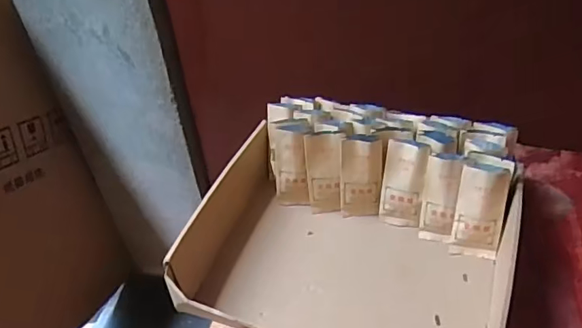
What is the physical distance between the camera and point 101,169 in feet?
3.348

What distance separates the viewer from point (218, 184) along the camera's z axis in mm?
582

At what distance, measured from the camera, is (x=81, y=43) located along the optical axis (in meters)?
0.794

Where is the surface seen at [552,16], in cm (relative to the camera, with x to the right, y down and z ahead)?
(36.2, -20.4, 67.6)

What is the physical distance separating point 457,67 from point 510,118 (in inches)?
4.59

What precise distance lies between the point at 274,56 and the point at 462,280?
486 millimetres

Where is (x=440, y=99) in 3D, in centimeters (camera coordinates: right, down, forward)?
(24.5, -10.6, 80.1)

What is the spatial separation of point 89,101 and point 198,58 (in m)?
0.246

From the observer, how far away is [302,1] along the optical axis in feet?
2.661

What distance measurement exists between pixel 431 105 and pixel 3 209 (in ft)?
2.473

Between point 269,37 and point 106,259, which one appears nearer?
point 269,37

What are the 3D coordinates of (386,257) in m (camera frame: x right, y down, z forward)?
(0.113, 0.110, 0.577)

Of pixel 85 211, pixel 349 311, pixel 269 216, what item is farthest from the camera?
pixel 85 211

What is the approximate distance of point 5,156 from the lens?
0.839m

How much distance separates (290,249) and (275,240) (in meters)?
0.023

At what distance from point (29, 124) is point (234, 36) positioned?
0.414m

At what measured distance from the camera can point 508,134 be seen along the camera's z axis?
568 mm

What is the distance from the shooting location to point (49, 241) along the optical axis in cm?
95.1

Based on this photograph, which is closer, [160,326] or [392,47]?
[392,47]

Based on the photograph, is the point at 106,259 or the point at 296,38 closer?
the point at 296,38

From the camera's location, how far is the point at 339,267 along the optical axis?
57.3 centimetres

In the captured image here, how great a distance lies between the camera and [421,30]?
801mm

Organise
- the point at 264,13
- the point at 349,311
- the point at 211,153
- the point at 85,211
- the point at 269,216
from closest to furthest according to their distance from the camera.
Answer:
the point at 349,311, the point at 269,216, the point at 264,13, the point at 211,153, the point at 85,211
